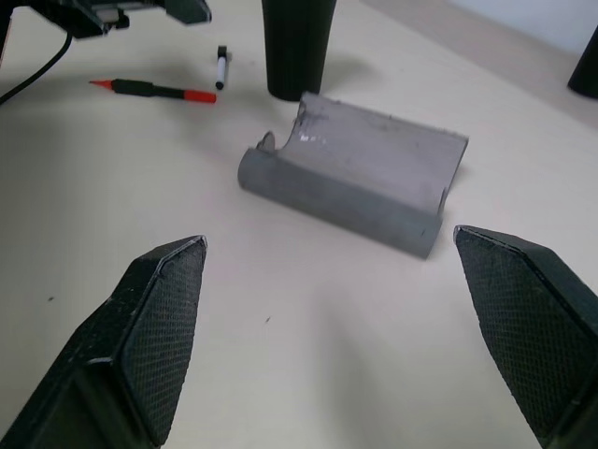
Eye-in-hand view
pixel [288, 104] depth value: 15.4 in
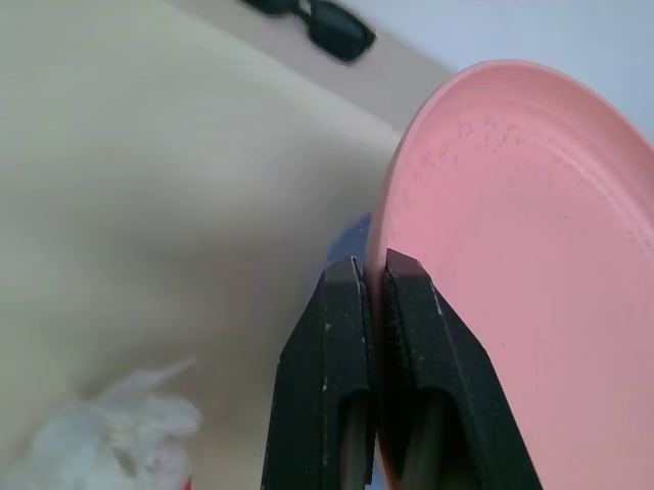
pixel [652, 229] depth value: 7.5 in
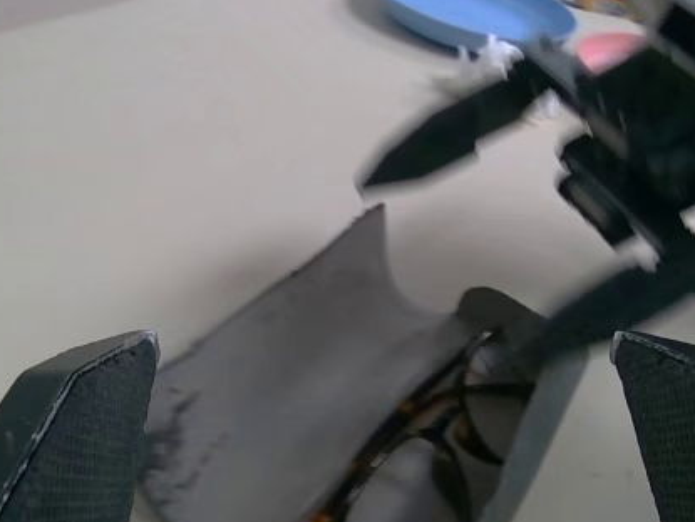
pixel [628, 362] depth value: 3.9 in
